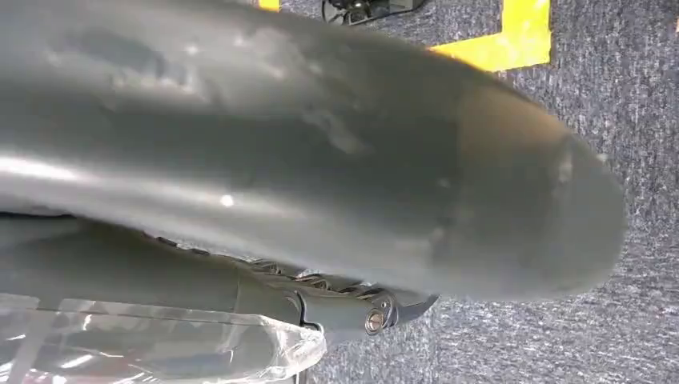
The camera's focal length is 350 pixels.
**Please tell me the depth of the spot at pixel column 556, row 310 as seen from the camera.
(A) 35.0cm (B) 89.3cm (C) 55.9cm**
(C) 55.9cm

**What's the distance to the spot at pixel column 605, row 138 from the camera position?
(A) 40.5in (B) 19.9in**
(B) 19.9in

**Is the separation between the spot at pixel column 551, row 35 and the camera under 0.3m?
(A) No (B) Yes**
(A) No

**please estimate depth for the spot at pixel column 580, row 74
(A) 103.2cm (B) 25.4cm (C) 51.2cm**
(C) 51.2cm

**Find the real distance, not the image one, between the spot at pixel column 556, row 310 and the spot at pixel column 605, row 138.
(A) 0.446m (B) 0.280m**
(B) 0.280m

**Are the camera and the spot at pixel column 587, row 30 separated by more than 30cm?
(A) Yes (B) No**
(A) Yes

